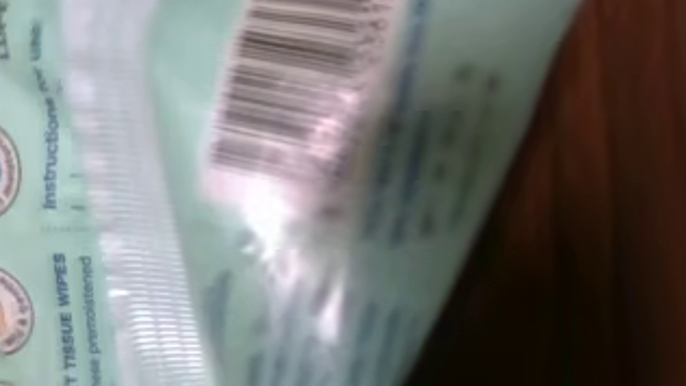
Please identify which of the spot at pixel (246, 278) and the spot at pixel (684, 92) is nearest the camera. The spot at pixel (246, 278).
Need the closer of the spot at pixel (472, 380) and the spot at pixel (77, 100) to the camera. The spot at pixel (77, 100).
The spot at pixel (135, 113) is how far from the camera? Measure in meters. 0.111 meters.
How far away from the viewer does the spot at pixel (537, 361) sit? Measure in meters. 0.154 meters.
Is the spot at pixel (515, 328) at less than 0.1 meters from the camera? No.
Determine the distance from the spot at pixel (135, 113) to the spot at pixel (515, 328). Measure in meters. 0.091 meters.
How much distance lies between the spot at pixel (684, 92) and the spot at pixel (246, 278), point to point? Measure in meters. 0.118 meters.
